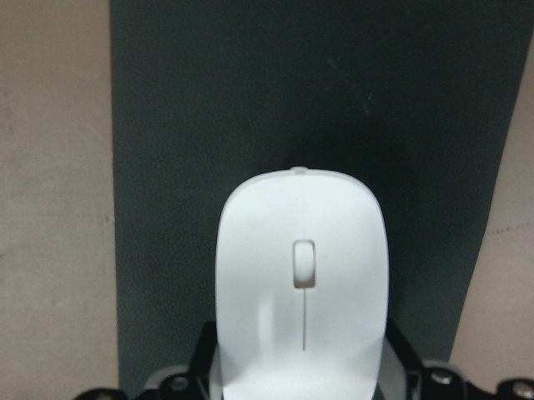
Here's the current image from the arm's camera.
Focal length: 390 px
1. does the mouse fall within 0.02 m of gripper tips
No
